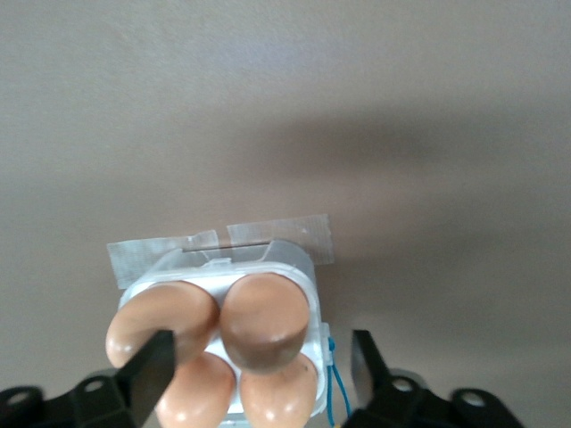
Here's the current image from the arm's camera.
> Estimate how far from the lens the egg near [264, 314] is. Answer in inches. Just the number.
5.9
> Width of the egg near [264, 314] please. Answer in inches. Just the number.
1.6
